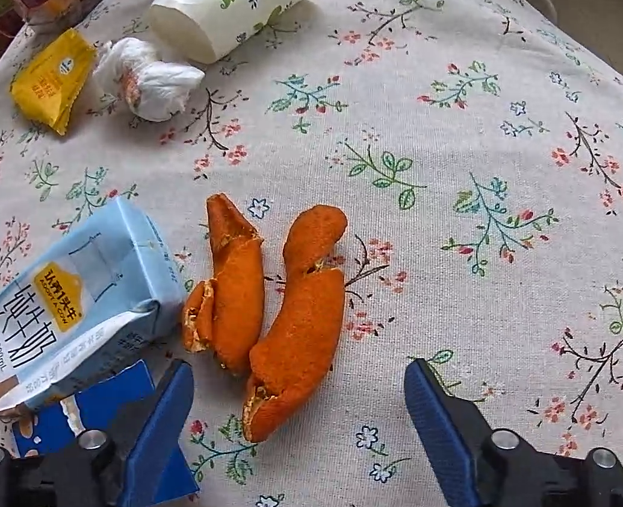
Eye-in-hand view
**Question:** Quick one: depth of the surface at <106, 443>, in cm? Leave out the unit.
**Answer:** 6.4

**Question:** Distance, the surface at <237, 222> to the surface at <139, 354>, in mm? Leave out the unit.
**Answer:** 72

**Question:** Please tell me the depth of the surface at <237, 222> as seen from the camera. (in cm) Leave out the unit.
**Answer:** 14.7

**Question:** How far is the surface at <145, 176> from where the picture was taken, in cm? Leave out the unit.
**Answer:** 17.6

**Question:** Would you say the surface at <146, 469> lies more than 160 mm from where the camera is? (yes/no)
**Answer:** No.

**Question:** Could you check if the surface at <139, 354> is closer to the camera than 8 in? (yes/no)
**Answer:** Yes.

